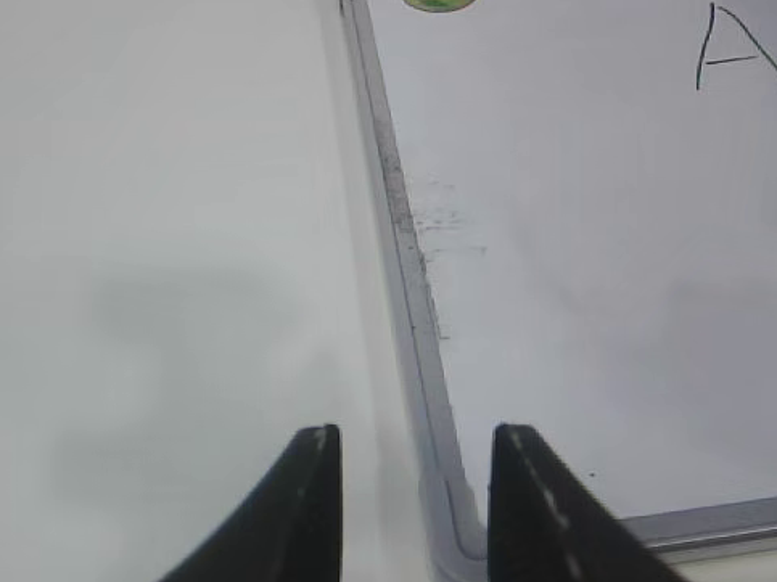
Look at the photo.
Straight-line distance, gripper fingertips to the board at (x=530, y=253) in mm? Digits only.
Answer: 287
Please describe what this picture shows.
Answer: The picture shows two dark gripper fingers above the corner of a grey-framed whiteboard that lies on a pale surface and bears a few dark marks.
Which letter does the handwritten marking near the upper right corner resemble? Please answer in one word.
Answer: A
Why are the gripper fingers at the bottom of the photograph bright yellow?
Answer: They are black, not yellow.
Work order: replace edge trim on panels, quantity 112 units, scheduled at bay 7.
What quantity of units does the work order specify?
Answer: The work order specifies a quantity of 112 units.
